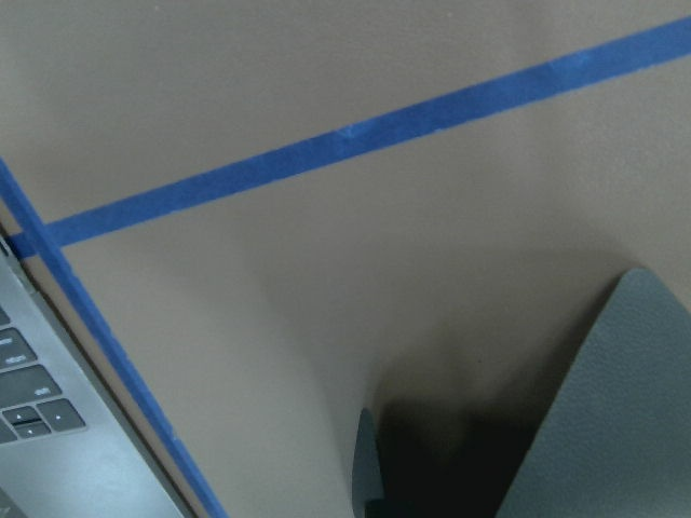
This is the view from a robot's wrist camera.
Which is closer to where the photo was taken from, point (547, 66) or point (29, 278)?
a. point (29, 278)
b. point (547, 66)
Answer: b
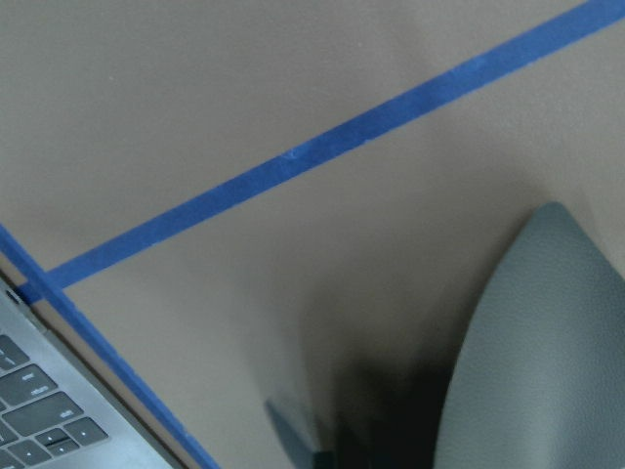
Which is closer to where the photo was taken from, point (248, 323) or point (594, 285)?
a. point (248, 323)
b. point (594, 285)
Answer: b
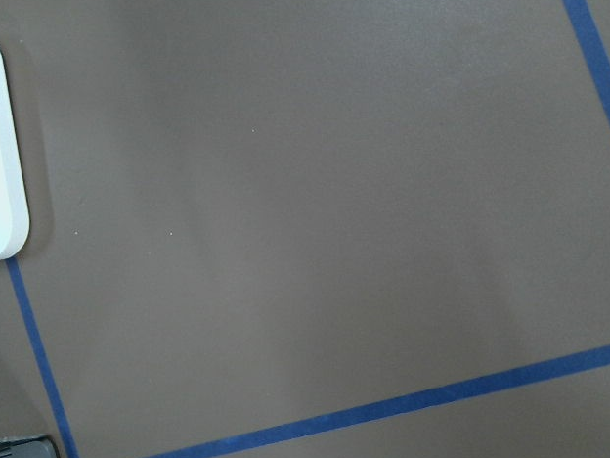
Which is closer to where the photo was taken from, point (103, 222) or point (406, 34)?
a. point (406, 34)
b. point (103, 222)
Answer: a
